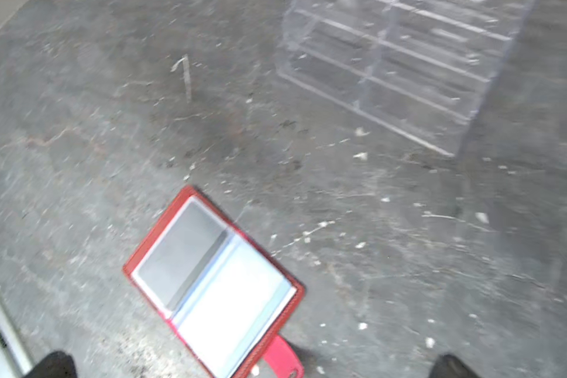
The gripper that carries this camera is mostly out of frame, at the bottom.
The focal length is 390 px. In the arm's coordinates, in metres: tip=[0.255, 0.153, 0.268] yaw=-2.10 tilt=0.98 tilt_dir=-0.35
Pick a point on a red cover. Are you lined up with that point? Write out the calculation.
Red cover: pixel (291, 374)
Going straight down, the gripper lands at: (332, 367)
Gap right in the picture ≈ -0.029 m
Gap up in the picture ≈ -0.004 m
Picture right, in the arm's axes = (cos(yaw), sin(yaw)) = (cos(-2.10), sin(-2.10)) = (-0.505, -0.863)
Picture up, in the arm's axes = (-sin(yaw), cos(yaw)) = (0.863, -0.505)
Move = gap right × picture right + gap up × picture up = -0.029 × (-0.505, -0.863) + (-0.004) × (0.863, -0.505) = (0.011, 0.027) m
New position = tip + move = (0.255, 0.153) + (0.011, 0.027) = (0.266, 0.180) m
Length of the move = √(0.011² + 0.027²) = 0.029 m
Lined up (within 0.02 m)? 0.029 ≥ 0.02, so no
